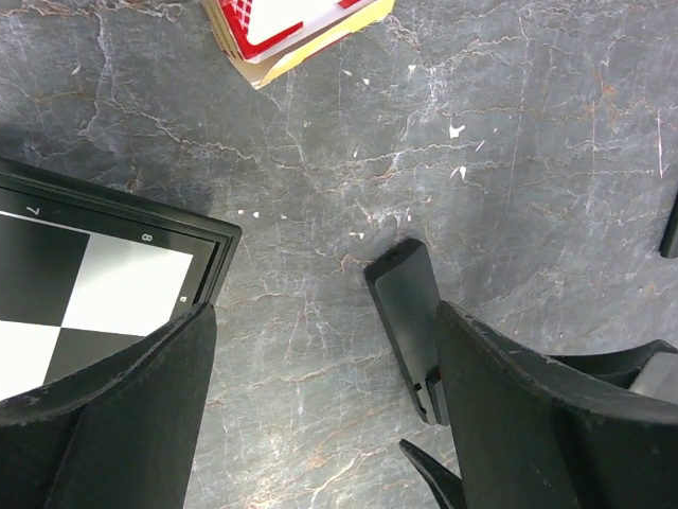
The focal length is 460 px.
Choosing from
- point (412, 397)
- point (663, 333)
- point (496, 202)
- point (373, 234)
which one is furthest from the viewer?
point (663, 333)

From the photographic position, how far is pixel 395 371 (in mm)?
295

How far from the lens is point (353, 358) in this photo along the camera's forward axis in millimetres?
269

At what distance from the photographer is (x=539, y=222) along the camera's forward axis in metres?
0.317

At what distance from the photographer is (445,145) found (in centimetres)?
24.5

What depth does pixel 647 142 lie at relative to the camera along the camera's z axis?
1.165ft

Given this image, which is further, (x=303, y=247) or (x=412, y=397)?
(x=412, y=397)

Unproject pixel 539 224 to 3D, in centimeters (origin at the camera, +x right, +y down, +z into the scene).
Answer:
(13.9, -2.1, 31.8)

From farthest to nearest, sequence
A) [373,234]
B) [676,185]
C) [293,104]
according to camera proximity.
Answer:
[676,185]
[373,234]
[293,104]

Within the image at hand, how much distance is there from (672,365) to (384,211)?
136mm

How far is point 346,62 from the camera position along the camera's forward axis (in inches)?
7.75

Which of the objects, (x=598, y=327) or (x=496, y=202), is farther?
(x=598, y=327)

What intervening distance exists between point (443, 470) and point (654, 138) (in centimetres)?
30.0

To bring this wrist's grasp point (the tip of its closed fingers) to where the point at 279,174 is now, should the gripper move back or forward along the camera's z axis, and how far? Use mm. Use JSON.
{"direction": "forward", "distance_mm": 50}

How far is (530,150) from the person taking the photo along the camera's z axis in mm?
284

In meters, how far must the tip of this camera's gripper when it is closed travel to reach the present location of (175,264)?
0.061

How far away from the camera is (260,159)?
193 mm

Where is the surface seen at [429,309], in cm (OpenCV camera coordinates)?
(5.3, 3.2, 27.0)

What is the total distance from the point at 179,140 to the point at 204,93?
0.020 meters

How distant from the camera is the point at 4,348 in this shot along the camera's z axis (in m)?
0.147

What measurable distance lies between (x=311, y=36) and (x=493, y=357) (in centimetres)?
12.5

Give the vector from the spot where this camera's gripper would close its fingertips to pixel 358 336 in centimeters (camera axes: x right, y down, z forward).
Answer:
(1.6, 2.8, 11.5)

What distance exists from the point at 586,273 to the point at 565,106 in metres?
0.157

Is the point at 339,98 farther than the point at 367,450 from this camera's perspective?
No

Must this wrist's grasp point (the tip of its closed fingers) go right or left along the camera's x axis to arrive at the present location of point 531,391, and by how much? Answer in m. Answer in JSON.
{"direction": "right", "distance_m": 0.038}

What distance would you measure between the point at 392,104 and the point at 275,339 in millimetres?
129

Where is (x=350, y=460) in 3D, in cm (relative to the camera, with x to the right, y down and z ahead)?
(0.7, 13.8, 30.6)
